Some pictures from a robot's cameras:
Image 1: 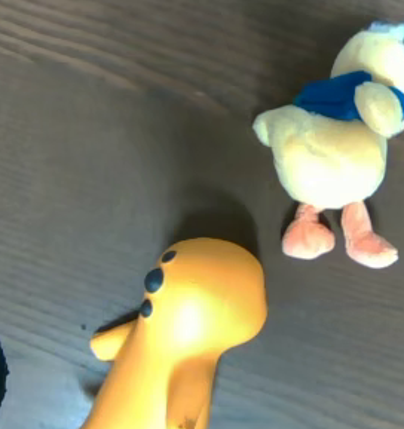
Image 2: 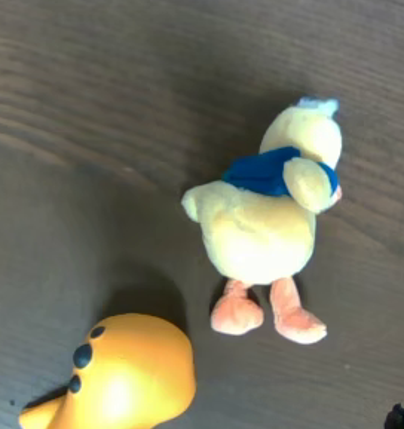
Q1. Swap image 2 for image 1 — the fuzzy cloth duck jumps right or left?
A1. right

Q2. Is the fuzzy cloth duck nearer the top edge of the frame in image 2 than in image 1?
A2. no

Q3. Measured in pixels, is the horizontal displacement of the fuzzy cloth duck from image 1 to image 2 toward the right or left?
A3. left

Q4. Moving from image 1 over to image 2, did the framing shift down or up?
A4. up

